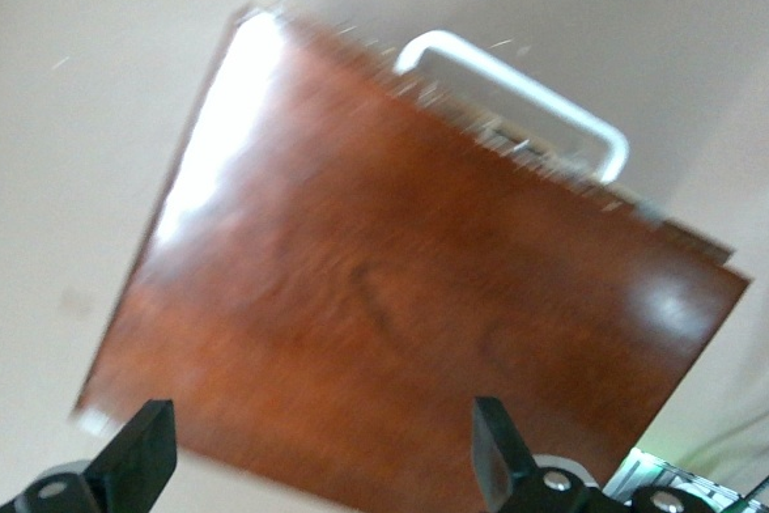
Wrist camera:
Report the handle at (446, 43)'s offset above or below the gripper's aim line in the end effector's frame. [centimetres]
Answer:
Shift 20.3 cm up.
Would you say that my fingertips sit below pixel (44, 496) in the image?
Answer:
No.
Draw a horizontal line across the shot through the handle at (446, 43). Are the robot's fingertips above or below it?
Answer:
The robot's fingertips appear below the handle at (446, 43) in the shot.
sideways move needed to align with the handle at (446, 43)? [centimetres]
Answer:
It's 9.3 cm right.
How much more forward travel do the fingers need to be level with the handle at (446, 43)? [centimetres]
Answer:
Roughly 31.8 cm ahead of the tips.
